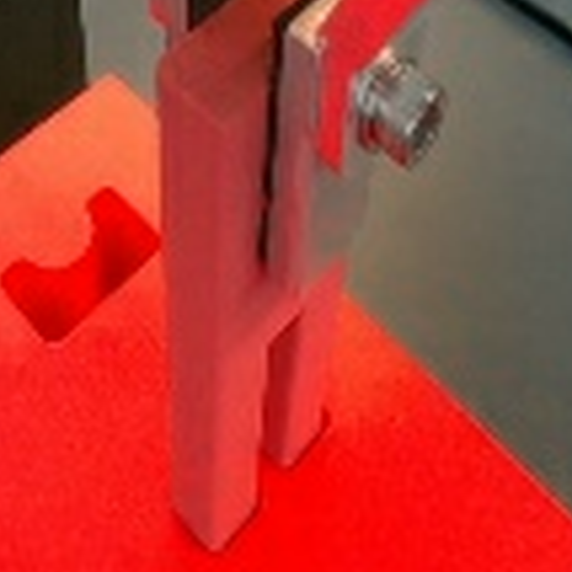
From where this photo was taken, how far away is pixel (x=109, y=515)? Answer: 0.194 m
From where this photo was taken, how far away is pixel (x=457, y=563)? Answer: 0.195 m
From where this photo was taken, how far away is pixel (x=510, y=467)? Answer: 0.210 m
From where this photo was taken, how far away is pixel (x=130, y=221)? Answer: 0.246 m
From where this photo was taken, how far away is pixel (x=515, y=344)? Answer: 0.292 m
